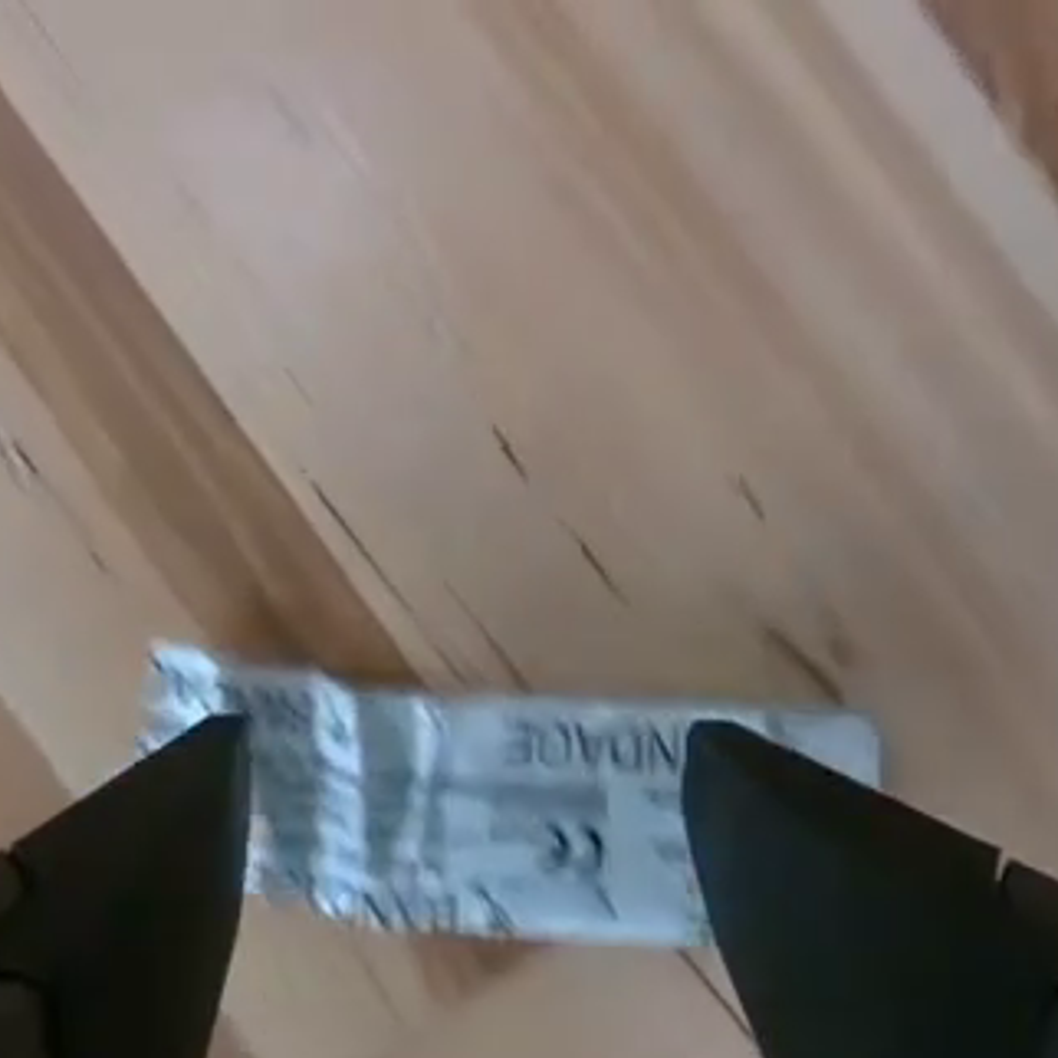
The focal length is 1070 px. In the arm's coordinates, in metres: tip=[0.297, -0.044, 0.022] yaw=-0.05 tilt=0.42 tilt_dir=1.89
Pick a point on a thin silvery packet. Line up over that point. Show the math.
Thin silvery packet: at (471, 816)
Where the gripper would land: (486, 770)
Error right in the image ≈ -0.002 m
Error up in the image ≈ -0.005 m
Image right, in the arm's axes = (cos(yaw), sin(yaw)) = (cos(-0.05), sin(-0.05)) = (0.999, -0.050)
Image up, in the arm's axes = (-sin(yaw), cos(yaw)) = (0.050, 0.999)
Move = error right × image right + error up × image up = -0.002 × (0.999, -0.050) + (-0.005) × (0.050, 0.999) = (-0.002, -0.005) m
Target = tip + move = (0.297, -0.044) + (-0.002, -0.005) = (0.295, -0.049) m
Distance to move = √((-0.002)² + (-0.005)²) = 0.005 m
Already lined up (within 0.02 m)? 0.005 < 0.02, so yes
